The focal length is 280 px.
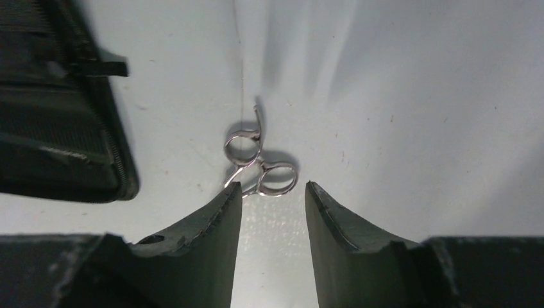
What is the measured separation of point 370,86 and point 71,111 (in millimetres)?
177

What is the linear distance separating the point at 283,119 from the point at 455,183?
12.6 cm

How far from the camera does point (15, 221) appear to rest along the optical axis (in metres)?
0.25

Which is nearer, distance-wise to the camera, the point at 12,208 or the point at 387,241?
the point at 387,241

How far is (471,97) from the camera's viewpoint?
0.502 feet

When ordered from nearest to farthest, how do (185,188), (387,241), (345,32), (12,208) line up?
(387,241)
(345,32)
(185,188)
(12,208)

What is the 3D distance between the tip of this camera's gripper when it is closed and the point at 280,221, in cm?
8.0

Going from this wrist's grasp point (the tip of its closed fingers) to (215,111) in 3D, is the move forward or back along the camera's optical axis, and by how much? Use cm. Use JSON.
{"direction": "forward", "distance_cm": 2.1}

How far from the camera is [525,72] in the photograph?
0.471 ft

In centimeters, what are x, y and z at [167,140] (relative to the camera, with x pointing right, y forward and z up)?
(-7.1, 18.4, 1.0)

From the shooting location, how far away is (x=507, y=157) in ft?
0.57

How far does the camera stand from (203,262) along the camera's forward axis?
6.7cm

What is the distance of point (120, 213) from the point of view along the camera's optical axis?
23.0 cm

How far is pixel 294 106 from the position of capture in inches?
6.47

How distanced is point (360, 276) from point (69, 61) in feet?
0.57

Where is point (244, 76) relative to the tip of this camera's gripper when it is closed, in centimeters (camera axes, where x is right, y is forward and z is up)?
(-1.7, 0.7, 6.2)

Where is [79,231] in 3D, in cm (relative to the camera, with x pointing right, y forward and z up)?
(-17.7, 24.7, -6.9)

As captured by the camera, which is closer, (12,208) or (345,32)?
(345,32)

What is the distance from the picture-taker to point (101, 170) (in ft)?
0.62

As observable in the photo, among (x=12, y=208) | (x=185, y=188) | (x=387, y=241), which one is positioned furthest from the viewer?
(x=12, y=208)

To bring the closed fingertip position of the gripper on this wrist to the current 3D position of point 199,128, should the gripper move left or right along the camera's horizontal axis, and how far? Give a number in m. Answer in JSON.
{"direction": "left", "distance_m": 0.048}

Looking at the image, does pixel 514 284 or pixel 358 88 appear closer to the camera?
pixel 514 284

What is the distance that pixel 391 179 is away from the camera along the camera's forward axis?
189 mm

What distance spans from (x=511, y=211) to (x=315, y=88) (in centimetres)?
17.2

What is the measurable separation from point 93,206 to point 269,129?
168 mm

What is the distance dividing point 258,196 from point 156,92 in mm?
100

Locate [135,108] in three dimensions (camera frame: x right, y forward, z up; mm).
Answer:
(-88, 173, 30)
